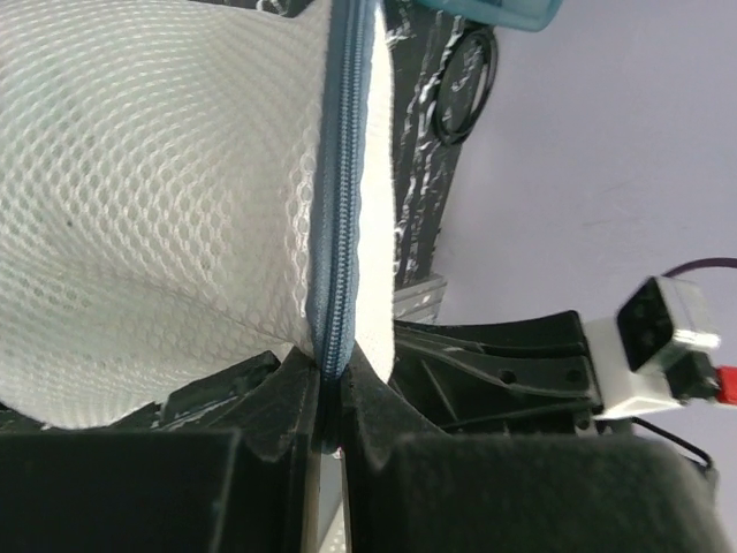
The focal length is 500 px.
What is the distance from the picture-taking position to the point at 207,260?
122 mm

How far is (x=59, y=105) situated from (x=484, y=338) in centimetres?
22.6

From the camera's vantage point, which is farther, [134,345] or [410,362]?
[410,362]

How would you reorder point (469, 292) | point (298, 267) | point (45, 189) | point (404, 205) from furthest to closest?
1. point (469, 292)
2. point (404, 205)
3. point (45, 189)
4. point (298, 267)

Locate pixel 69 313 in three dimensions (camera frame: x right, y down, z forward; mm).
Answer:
(-89, 11, 142)

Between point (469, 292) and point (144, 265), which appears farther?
point (469, 292)

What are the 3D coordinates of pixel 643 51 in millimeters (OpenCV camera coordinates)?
(328, -269, 613)

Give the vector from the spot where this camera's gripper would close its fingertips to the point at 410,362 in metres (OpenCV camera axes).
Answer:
(0.034, 0.027, 0.120)

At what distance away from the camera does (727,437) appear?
626mm

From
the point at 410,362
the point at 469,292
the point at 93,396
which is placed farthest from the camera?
the point at 469,292

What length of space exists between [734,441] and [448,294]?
15.88 inches

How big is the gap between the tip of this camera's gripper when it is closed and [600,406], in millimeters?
190

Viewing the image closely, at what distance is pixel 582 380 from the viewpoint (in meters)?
0.263

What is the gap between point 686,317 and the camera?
254 millimetres

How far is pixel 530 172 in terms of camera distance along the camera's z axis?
704mm

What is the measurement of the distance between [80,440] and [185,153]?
106mm

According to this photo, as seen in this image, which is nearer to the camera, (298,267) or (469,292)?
(298,267)

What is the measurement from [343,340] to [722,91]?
0.654m

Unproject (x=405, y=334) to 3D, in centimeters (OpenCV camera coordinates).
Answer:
(2.0, 3.1, 26.7)

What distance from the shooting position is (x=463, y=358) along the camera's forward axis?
0.268 meters

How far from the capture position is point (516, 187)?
717 millimetres

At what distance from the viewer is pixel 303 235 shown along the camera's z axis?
10.8 cm

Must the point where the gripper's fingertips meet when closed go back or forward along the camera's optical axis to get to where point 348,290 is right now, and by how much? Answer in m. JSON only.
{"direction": "back", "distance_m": 0.041}

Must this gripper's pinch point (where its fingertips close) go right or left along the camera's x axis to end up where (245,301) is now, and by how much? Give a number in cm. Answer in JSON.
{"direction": "left", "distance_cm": 1.8}

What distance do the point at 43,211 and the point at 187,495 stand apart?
5.15 inches

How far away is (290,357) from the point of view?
0.381ft

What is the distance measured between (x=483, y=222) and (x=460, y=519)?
746 millimetres
